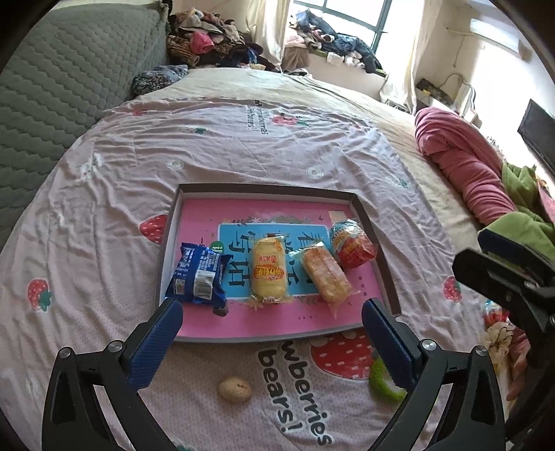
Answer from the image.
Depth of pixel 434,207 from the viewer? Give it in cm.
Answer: 47.4 cm
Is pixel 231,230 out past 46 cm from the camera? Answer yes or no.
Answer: no
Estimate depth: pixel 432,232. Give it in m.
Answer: 0.397 m
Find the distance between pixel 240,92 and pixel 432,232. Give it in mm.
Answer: 835 mm
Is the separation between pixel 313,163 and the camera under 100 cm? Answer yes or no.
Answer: yes
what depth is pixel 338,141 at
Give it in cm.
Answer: 53.1 cm
